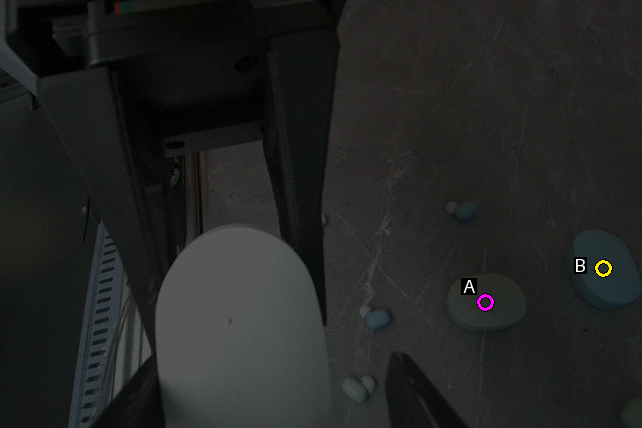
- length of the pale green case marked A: 6.3 cm
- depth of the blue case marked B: 29.6 cm
